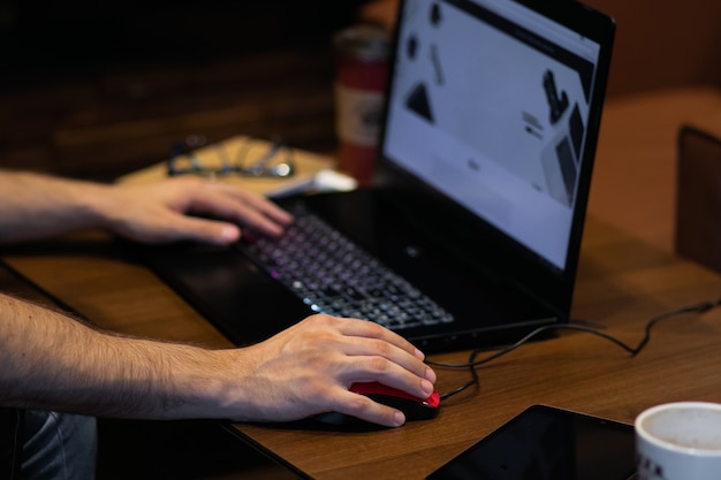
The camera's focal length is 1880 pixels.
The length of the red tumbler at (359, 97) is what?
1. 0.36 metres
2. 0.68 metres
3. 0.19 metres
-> 3
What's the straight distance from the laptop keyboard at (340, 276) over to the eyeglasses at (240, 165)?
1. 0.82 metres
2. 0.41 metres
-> 2
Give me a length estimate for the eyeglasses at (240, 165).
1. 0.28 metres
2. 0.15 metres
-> 2
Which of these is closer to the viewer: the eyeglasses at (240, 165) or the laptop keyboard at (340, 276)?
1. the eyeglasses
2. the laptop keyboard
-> 2
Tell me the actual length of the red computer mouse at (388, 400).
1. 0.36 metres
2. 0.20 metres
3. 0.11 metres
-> 3
